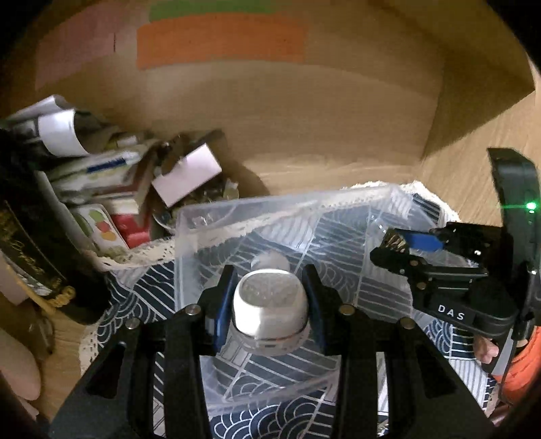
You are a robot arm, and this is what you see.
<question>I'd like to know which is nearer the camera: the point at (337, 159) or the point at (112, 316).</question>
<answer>point at (112, 316)</answer>
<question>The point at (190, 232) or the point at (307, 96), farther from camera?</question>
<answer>point at (307, 96)</answer>
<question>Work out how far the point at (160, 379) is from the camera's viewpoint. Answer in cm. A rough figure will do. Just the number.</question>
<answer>11</answer>
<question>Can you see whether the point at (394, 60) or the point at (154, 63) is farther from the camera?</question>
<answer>point at (394, 60)</answer>
